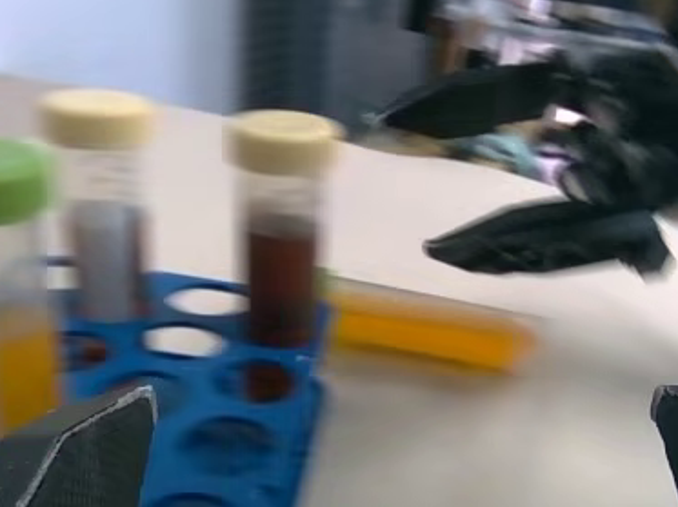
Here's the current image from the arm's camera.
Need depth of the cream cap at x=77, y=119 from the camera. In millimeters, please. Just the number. 216
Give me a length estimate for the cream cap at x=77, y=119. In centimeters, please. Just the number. 3.4
